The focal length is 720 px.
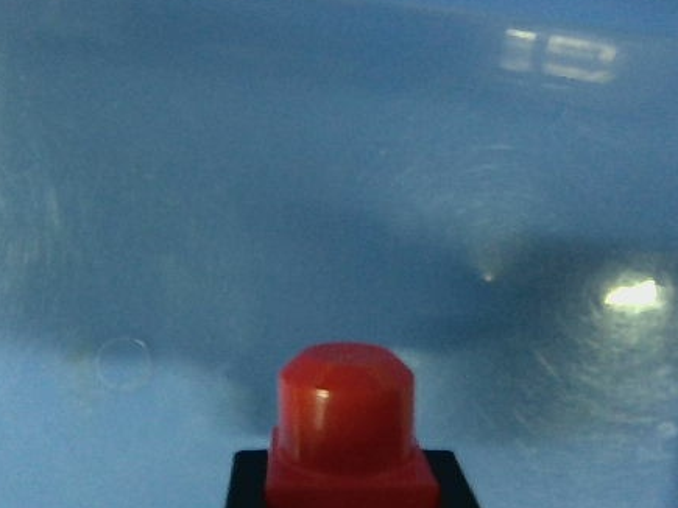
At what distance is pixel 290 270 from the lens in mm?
202

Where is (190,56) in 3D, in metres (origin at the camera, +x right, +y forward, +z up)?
(-0.039, 0.189, 0.053)

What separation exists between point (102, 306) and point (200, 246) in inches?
1.28

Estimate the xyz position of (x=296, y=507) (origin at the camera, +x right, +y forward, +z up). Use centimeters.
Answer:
(-0.8, 13.5, -4.7)

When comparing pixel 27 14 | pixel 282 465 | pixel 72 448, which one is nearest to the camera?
pixel 282 465

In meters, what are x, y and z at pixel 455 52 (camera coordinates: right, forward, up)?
(0.031, 0.194, 0.054)

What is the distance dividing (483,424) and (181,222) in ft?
0.348

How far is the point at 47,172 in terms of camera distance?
0.626ft

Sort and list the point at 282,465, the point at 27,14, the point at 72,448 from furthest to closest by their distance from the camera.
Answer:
the point at 72,448 > the point at 27,14 > the point at 282,465

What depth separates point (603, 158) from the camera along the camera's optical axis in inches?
8.04

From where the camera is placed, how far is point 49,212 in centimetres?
19.3

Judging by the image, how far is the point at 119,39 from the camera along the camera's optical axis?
186 millimetres

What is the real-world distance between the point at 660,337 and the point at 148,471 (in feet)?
0.506

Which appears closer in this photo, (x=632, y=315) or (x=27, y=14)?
(x=27, y=14)

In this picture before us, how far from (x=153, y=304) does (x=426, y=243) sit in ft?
0.258

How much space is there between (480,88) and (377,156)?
33 millimetres

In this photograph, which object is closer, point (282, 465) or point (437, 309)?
point (282, 465)

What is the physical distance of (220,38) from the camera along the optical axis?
0.618ft

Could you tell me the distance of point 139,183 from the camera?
0.635 ft

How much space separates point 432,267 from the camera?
0.676 feet

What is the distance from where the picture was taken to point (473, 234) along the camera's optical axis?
20.5 centimetres

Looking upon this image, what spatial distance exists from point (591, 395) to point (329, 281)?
0.085 m

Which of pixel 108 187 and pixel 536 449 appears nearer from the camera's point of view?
pixel 108 187
